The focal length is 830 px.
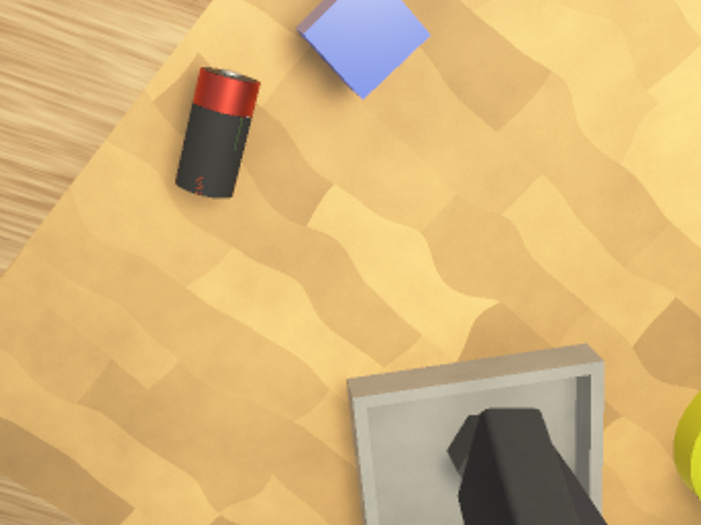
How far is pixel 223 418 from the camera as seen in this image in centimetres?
41.1

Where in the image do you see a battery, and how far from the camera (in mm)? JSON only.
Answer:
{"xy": [217, 133], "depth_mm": 339}

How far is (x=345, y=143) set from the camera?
1.231 feet

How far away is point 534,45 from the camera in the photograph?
37.5 centimetres

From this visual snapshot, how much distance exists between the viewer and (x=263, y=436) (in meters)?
0.418

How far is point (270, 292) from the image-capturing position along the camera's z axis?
1.288 feet

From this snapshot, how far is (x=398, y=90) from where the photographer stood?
0.372m

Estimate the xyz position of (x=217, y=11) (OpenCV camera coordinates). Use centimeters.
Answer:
(-5.7, -10.5, 34.8)

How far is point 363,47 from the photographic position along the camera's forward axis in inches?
12.94

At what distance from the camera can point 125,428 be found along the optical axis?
15.91 inches

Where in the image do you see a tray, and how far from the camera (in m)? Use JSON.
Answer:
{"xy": [435, 426], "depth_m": 0.427}

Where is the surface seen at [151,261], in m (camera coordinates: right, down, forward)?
(-0.093, -0.001, 0.378)

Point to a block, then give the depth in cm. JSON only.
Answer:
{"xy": [363, 29], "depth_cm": 32.7}
